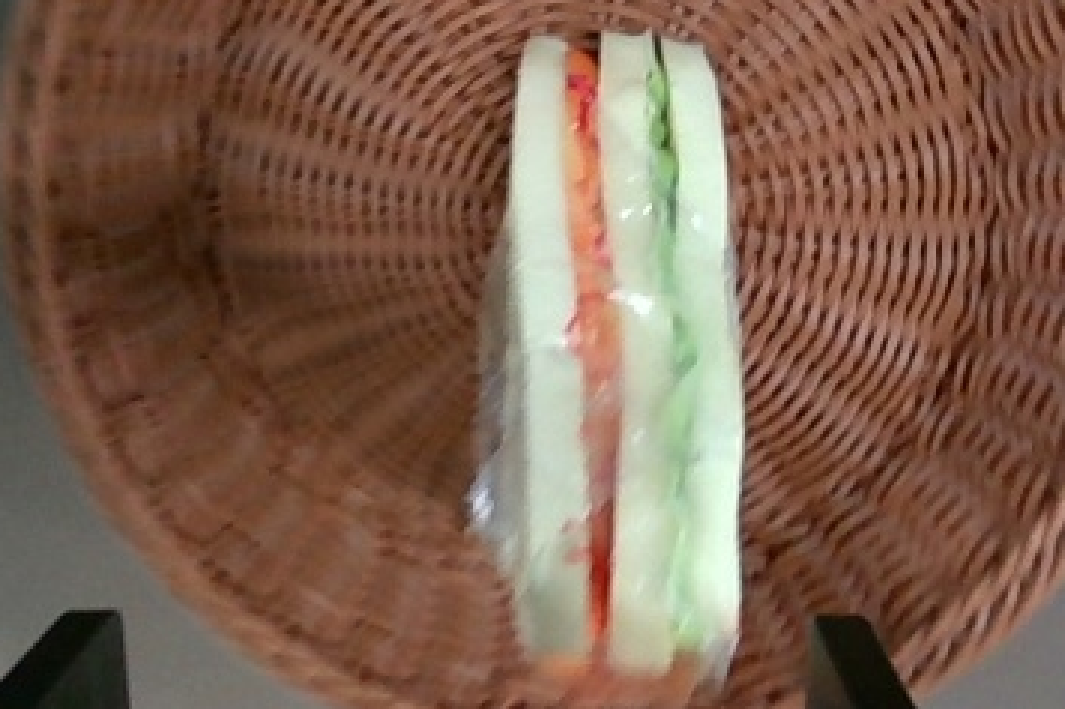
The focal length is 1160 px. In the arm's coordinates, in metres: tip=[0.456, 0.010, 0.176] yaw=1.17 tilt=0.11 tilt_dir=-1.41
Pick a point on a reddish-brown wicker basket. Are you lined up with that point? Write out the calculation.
Reddish-brown wicker basket: at (1006, 37)
Where the gripper would land: (536, 427)
Gap right in the picture ≈ 0.111 m
Gap up in the picture ≈ 0.077 m
Picture right, in the arm's axes = (cos(yaw), sin(yaw)) = (cos(1.17), sin(1.17)) = (0.390, 0.921)
Picture up, in the arm's axes = (-sin(yaw), cos(yaw)) = (-0.921, 0.390)
Move = gap right · picture right + gap up · picture up = 0.111 · (0.390, 0.921) + 0.077 · (-0.921, 0.390) = (-0.028, 0.132) m
Goal = tip + move = (0.456, 0.010) + (-0.028, 0.132) = (0.428, 0.142) m
Distance to move = √((-0.028)² + 0.132²) = 0.135 m
Lined up (within 0.02 m)? 0.135 ≥ 0.02, so no
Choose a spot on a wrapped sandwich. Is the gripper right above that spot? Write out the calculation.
Wrapped sandwich: at (617, 351)
Where the gripper would land: (536, 427)
Gap right in the picture ≈ 0.016 m
Gap up in the picture ≈ 0.012 m
Picture right, in the arm's axes = (cos(yaw), sin(yaw)) = (cos(1.17), sin(1.17)) = (0.390, 0.921)
Picture up, in the arm's axes = (-sin(yaw), cos(yaw)) = (-0.921, 0.390)
Move = gap right · picture right + gap up · picture up = 0.016 · (0.390, 0.921) + 0.012 · (-0.921, 0.390) = (-0.005, 0.019) m
Goal = tip + move = (0.456, 0.010) + (-0.005, 0.019) = (0.451, 0.029) m
Distance to move = √((-0.005)² + 0.019²) = 0.01965 m
Lined up (within 0.02 m)? 0.01965 < 0.02, so yes
